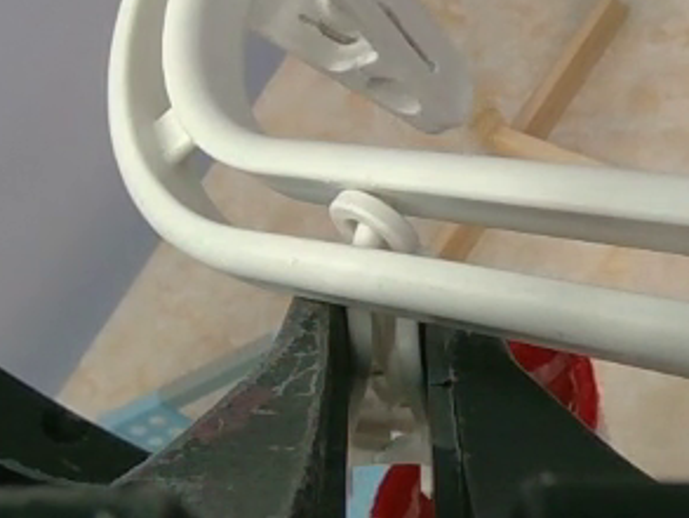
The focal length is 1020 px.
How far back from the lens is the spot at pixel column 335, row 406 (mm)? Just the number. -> 96
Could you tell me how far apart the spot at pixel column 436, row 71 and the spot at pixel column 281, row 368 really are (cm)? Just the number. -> 11.3
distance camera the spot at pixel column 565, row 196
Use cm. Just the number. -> 11.4
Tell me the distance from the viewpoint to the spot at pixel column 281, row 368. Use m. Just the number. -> 0.108
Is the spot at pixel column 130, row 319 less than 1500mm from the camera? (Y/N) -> Y
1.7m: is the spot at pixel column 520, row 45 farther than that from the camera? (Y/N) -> N
